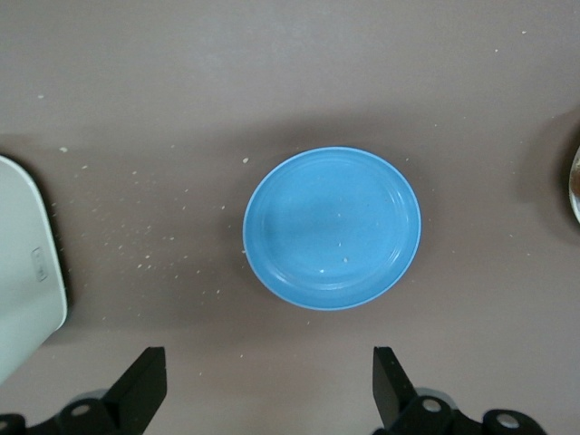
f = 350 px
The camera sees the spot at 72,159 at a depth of 38.1 cm.
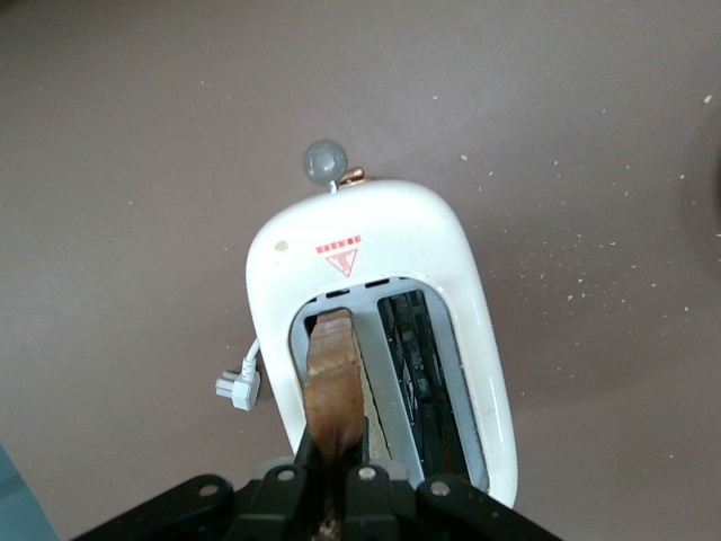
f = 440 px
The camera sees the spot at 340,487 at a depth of 13.2 cm.
